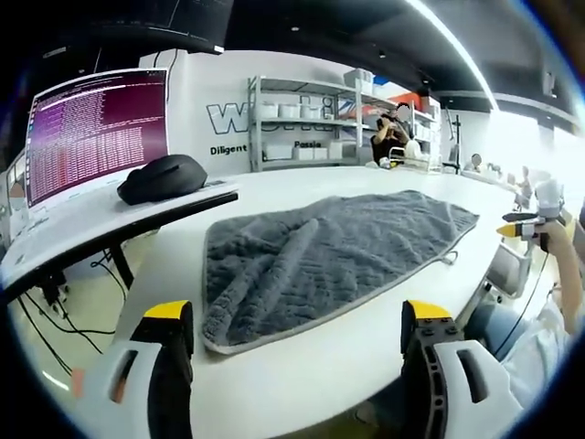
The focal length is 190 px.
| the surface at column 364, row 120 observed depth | 121in. |
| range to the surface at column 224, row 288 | 8in. |
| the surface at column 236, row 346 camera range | 5in. |
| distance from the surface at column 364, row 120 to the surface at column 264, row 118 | 77in. |
